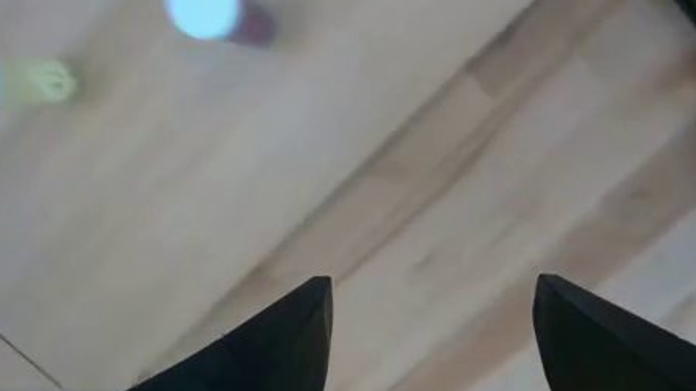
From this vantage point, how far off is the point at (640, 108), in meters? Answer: Approximately 0.280 m.
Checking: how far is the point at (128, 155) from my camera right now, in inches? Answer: The camera is 11.1 in from the point at (128, 155).
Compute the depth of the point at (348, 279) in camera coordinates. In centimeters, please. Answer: Maybe 31.7 cm.
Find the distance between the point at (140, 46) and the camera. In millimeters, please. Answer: Its depth is about 263 mm.
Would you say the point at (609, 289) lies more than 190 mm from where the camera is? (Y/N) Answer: Y
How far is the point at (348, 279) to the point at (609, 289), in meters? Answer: About 0.166 m, straight-line.
